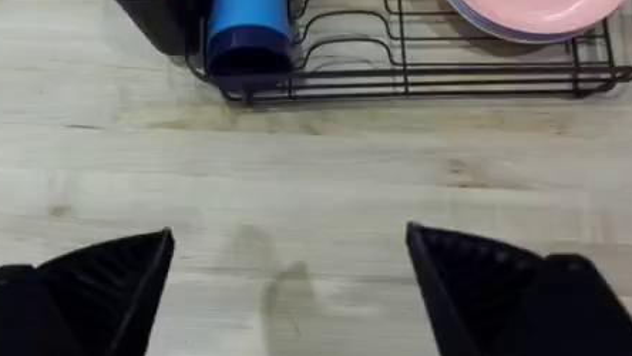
d(the spot at x=140, y=4, the rack seen at x=447, y=27): 297mm.
Distance (the spot at x=488, y=24, the spot at x=162, y=61): 309mm.
depth at the rack seen at x=447, y=27: 529mm.
the spot at x=390, y=89 to the spot at x=302, y=174 dist: 121mm.
the spot at x=140, y=4 z distance from camera: 394mm.
